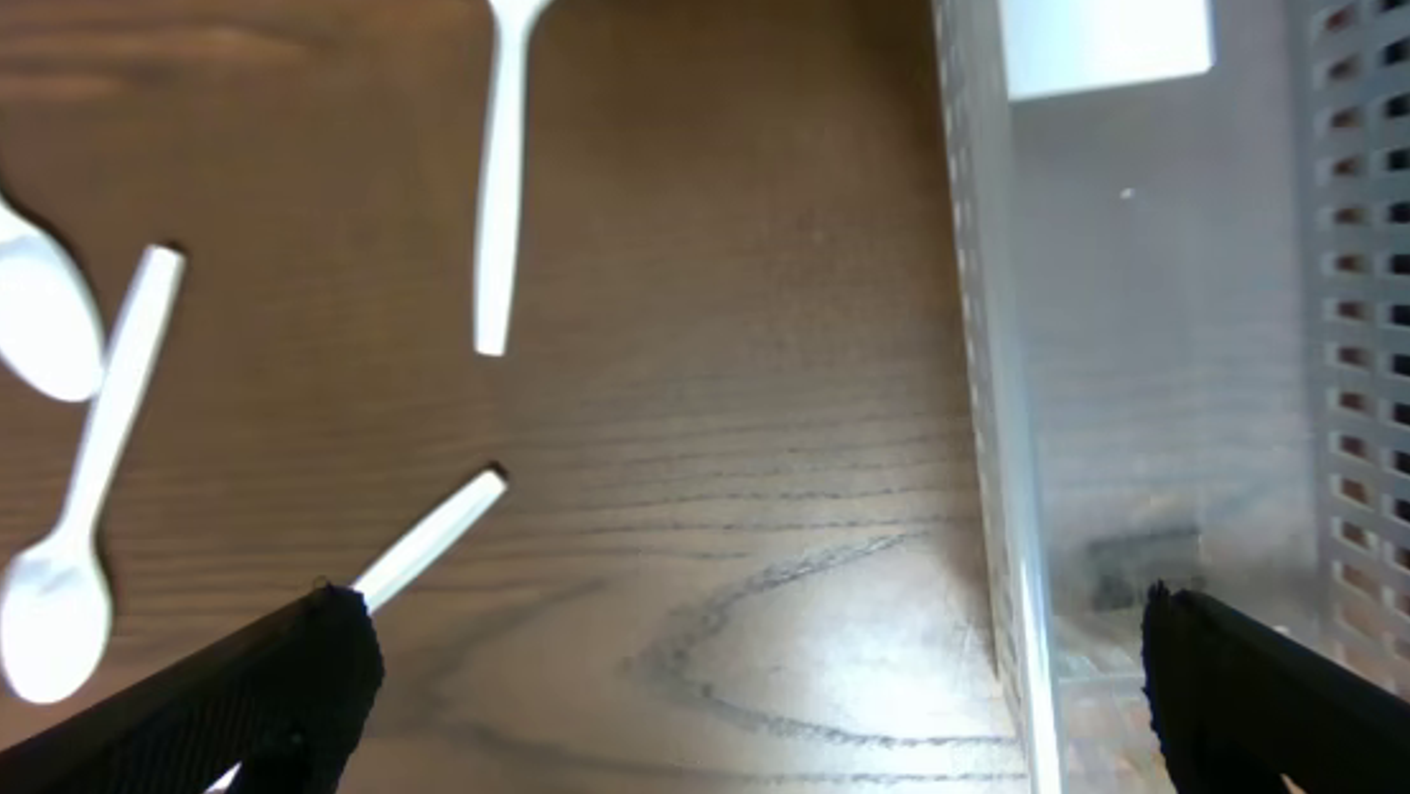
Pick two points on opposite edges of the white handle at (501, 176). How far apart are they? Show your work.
Real size ~ 10.3 cm
Edge pixels: (488, 355), (513, 22)
Size in pixels = sqrt((513 - 488)**2 + (355 - 22)**2) = 334 px
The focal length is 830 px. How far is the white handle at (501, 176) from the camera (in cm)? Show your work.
Depth = focal length * real size / size in pixels = 830 * 10.3 / 334 = 25.6 cm
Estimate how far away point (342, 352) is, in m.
0.267
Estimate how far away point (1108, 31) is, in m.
0.244
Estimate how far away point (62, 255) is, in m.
0.265
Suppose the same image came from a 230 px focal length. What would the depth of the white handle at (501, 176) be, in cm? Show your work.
Depth = focal length * real size / size in pixels = 230 * 10.3 / 334 = 7.1 cm
